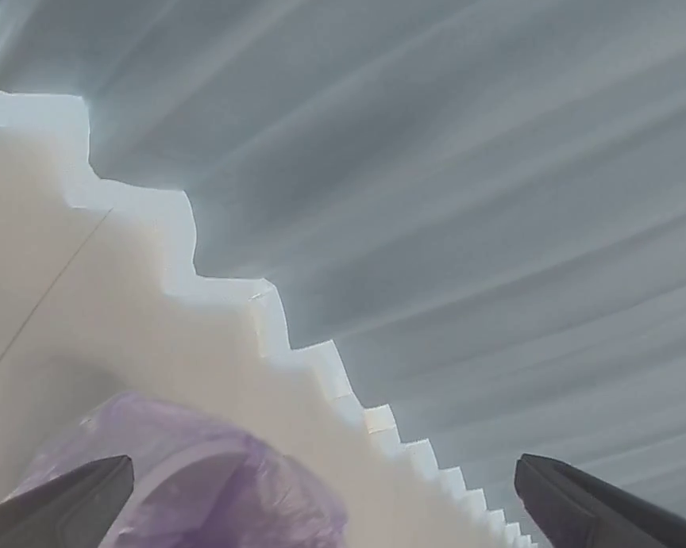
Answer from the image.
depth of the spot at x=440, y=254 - 56 cm
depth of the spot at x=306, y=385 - 74 cm
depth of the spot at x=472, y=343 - 68 cm
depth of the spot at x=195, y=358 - 55 cm
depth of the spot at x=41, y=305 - 38 cm
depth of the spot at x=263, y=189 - 51 cm
